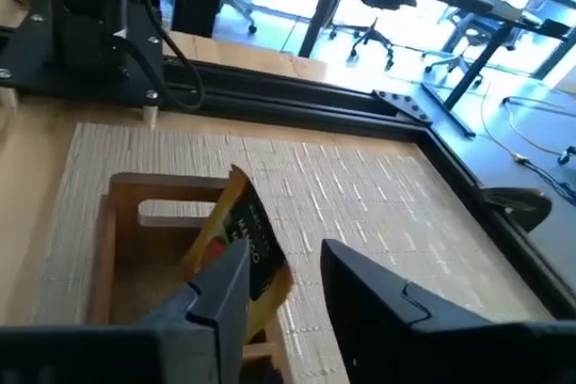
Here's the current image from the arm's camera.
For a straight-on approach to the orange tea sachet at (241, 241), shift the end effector 0.015 meters to the left and 0.006 meters up.
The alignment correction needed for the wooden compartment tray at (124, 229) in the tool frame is 0.082 meters to the left and 0.027 meters down.
